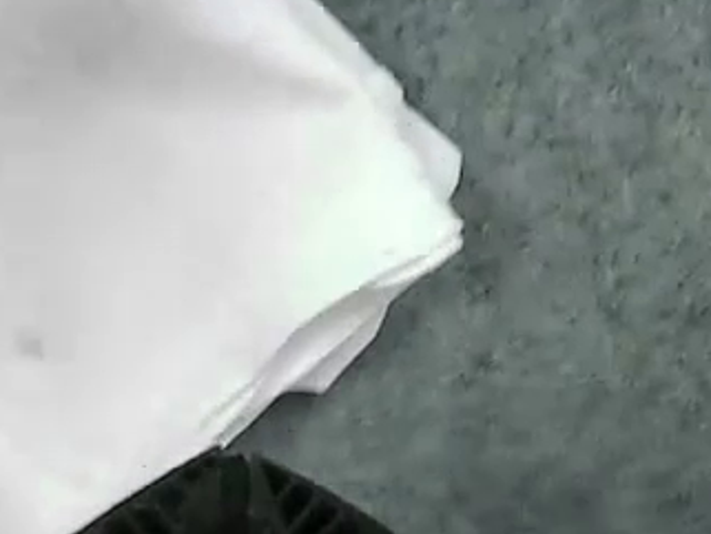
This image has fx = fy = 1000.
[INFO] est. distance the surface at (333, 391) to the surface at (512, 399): 4.0 centimetres
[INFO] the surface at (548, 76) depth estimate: 20.9 centimetres
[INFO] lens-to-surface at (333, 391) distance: 21.3 centimetres
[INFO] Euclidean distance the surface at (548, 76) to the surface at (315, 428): 8.7 centimetres
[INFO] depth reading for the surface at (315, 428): 21.4 centimetres
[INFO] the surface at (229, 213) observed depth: 20.0 centimetres
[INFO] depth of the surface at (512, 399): 22.1 centimetres
